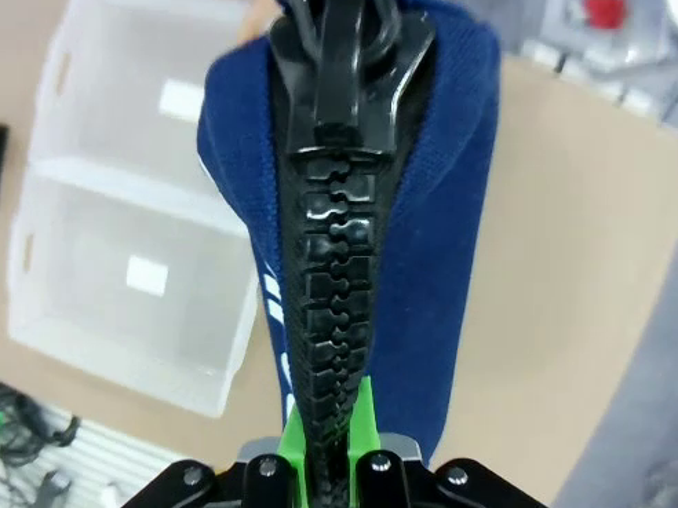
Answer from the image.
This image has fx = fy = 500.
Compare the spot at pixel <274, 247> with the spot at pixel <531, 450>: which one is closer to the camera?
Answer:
spot at pixel <274, 247>
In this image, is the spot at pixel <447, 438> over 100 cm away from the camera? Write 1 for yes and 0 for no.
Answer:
0
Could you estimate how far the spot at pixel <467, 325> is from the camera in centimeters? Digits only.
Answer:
57.0
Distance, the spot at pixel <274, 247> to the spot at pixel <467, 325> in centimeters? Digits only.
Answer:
50.9
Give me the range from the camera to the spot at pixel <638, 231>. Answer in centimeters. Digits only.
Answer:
54.0
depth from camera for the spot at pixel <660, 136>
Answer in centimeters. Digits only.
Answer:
51.4
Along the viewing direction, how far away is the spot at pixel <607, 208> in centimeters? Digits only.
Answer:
53.6
